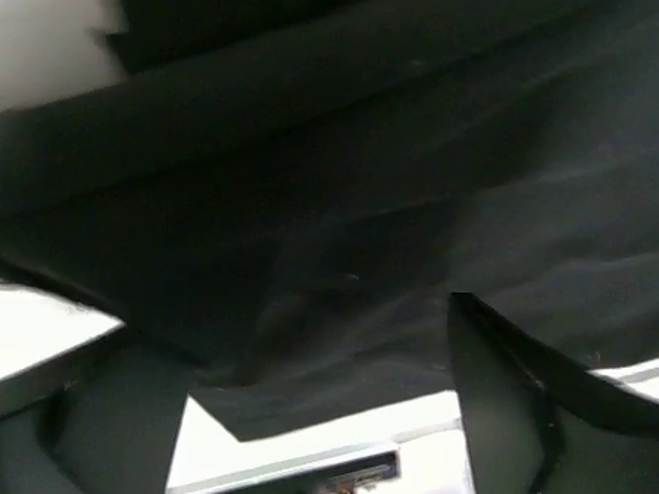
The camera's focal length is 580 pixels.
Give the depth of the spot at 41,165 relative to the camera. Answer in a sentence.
From the lens, the spot at 41,165 is about 95 mm away.
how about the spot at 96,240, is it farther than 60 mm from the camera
Yep
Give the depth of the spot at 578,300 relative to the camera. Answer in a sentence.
Seen from the camera, the spot at 578,300 lies at a depth of 204 mm.
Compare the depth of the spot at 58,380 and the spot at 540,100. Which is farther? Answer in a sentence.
Checking the spot at 58,380 against the spot at 540,100, the farther from the camera turns out to be the spot at 540,100.
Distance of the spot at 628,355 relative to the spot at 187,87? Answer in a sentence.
The real-world distance between the spot at 187,87 and the spot at 628,355 is approximately 233 mm.
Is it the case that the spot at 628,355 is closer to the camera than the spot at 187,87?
Nope
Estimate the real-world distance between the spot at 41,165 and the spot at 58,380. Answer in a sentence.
Measured in 3D, the distance from the spot at 41,165 to the spot at 58,380 is 35 mm.
